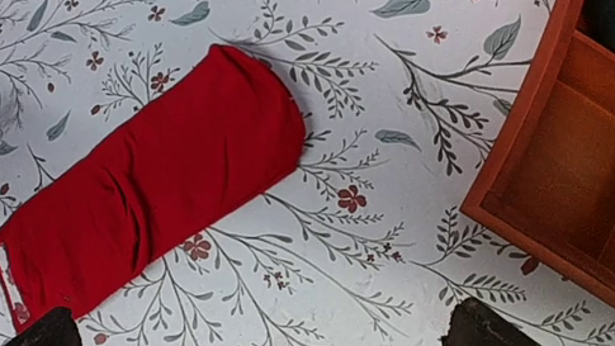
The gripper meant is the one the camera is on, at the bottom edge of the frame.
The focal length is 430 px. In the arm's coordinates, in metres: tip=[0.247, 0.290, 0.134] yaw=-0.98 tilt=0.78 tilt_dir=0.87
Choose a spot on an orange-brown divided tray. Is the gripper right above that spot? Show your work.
Orange-brown divided tray: at (568, 184)
Going straight down, the gripper lands at: (330, 282)
Error right in the picture: about 0.129 m
Error up in the picture: about 0.036 m
Picture right, in the arm's axes = (cos(yaw), sin(yaw)) = (cos(-0.98), sin(-0.98)) = (0.557, -0.830)
Picture up, in the arm's axes = (-sin(yaw), cos(yaw)) = (0.830, 0.557)
Move = error right * picture right + error up * picture up = 0.129 * (0.557, -0.830) + 0.036 * (0.830, 0.557) = (0.102, -0.087) m
Target = tip + move = (0.247, 0.290) + (0.102, -0.087) = (0.349, 0.203) m
Distance to move = sqrt(0.102^2 + (-0.087)^2) = 0.134 m
Lined up (within 0.02 m)? 0.134 >= 0.02, so no
